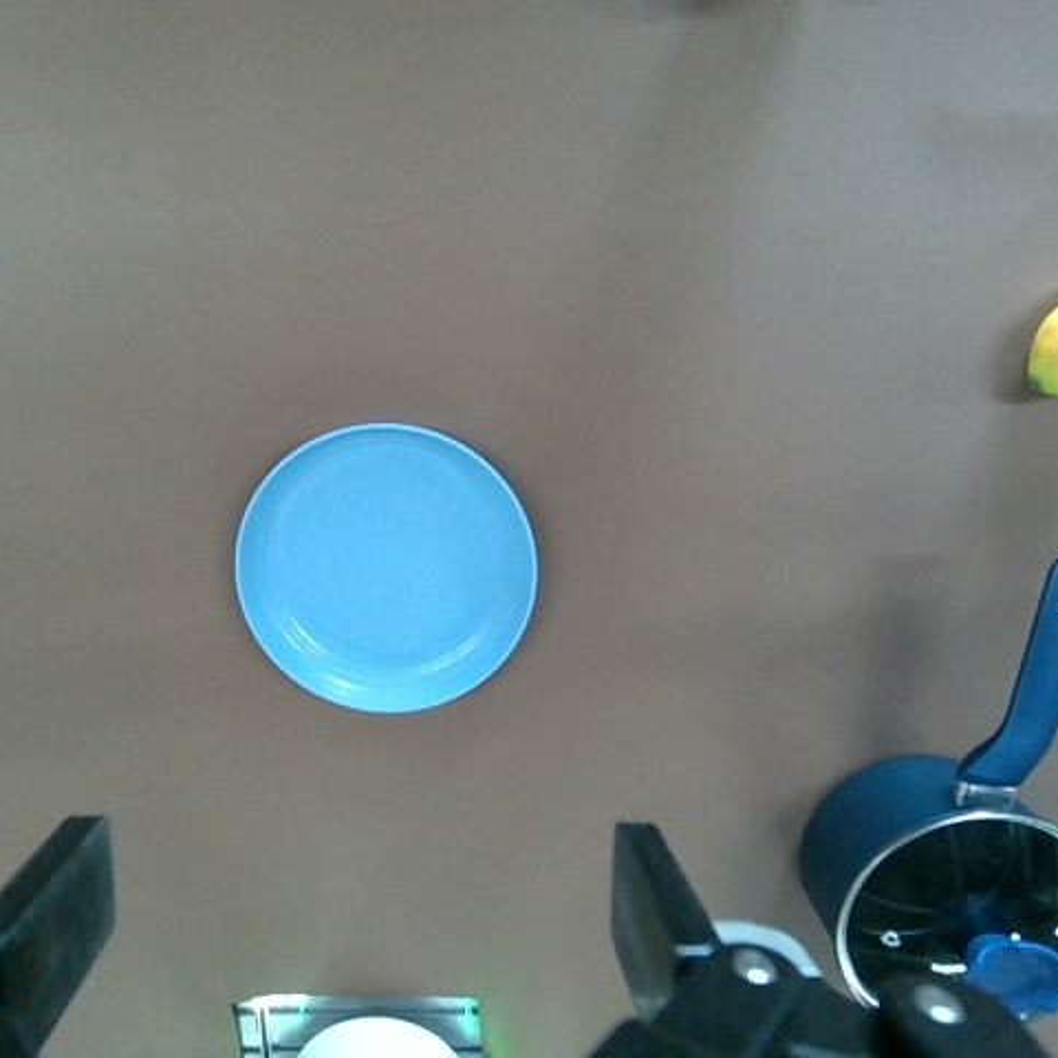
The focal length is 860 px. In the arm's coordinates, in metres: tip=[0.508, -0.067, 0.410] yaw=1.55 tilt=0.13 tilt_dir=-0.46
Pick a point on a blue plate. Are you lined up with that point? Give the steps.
Blue plate: pixel (384, 549)
Spot straight below the gripper: (437, 480)
Offset right in the picture: about -0.035 m
Offset up in the picture: about -0.047 m
Picture right, in the arm's axes = (cos(yaw), sin(yaw)) = (cos(1.55), sin(1.55)) = (0.021, 1.000)
Picture up, in the arm's axes = (-sin(yaw), cos(yaw)) = (-1.000, 0.021)
Move = offset right * picture right + offset up * picture up = -0.035 * (0.021, 1.000) + (-0.047) * (-1.000, 0.021) = (0.046, -0.036) m
New position = tip + move = (0.508, -0.067) + (0.046, -0.036) = (0.554, -0.103) m
Distance to move = sqrt(0.046^2 + (-0.036)^2) = 0.058 m
Lined up (within 0.02 m)? 0.058 >= 0.02, so no
